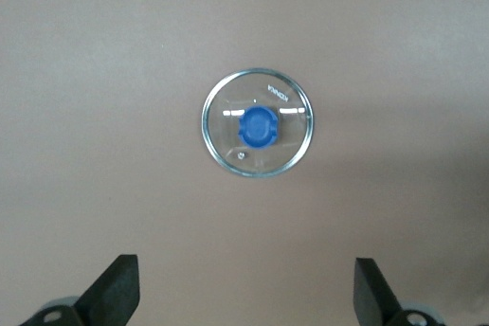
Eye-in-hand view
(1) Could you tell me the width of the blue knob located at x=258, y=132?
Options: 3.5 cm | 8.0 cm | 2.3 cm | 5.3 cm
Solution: 5.3 cm
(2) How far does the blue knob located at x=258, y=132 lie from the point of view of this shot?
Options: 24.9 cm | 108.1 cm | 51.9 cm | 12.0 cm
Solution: 51.9 cm
